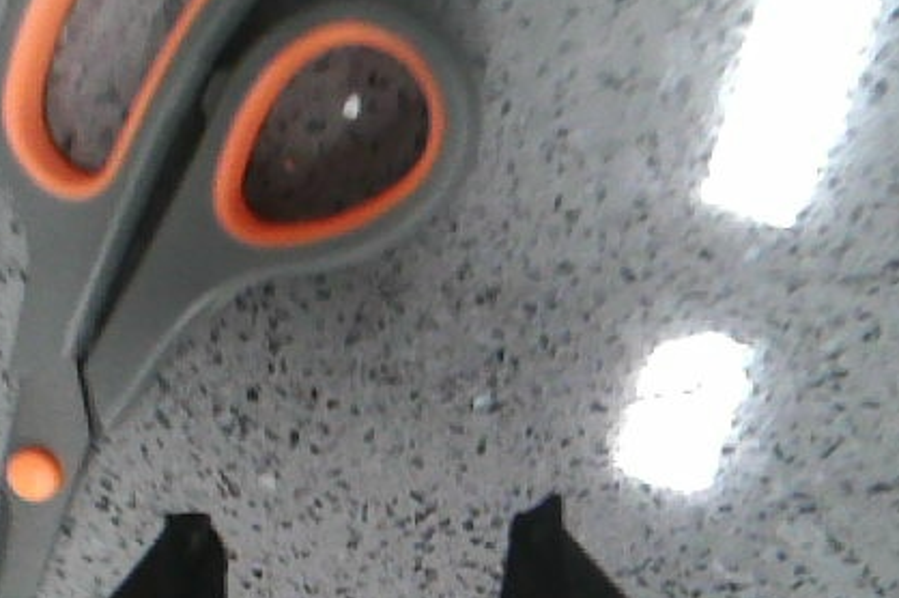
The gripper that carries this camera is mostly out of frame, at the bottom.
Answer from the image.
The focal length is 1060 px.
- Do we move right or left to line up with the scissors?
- Left
